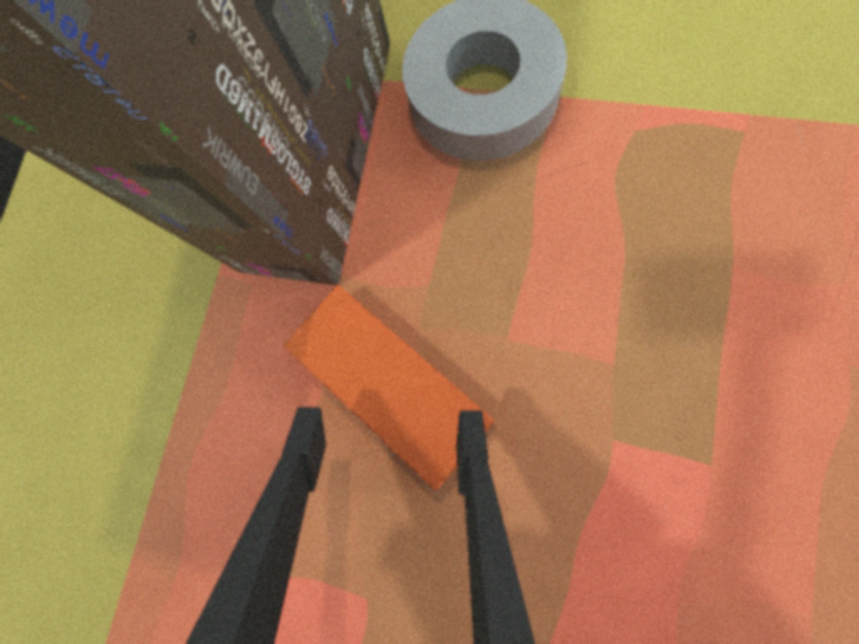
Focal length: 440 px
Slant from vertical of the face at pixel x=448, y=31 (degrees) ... 90 degrees
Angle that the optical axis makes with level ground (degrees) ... 76 degrees
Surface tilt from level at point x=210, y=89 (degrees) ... 90 degrees
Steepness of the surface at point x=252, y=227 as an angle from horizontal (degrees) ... 90 degrees
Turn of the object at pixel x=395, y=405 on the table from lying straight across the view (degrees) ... 41 degrees
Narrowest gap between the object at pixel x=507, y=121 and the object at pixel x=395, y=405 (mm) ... 79 mm
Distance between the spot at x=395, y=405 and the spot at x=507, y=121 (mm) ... 124 mm
